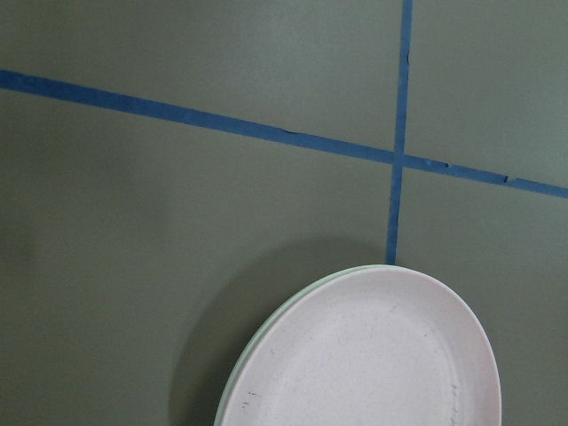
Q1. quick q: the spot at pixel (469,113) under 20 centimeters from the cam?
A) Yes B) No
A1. B) No

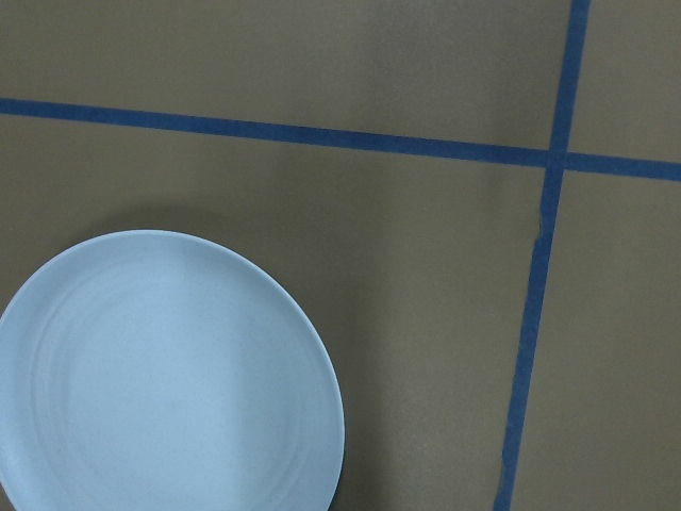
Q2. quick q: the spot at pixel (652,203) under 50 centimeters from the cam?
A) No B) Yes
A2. B) Yes

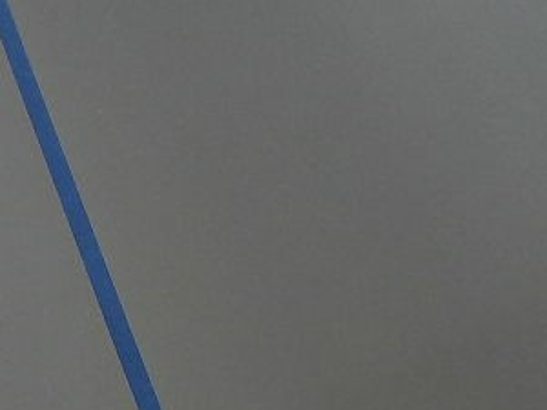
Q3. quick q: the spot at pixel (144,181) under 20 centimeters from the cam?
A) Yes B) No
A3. B) No

